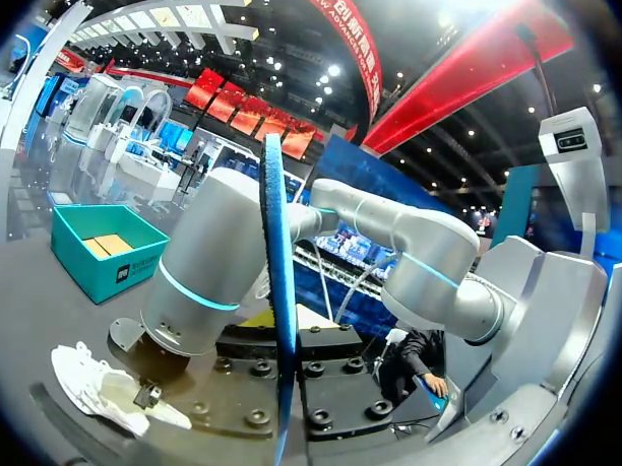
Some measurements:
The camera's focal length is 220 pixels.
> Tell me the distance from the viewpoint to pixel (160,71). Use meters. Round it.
Estimated at 4.37 meters.
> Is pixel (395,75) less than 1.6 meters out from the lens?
No.
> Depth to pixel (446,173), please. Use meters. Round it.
About 5.89 meters.
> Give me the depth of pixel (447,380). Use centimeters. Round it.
Its depth is about 34 centimeters.
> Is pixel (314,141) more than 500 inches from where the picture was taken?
No.
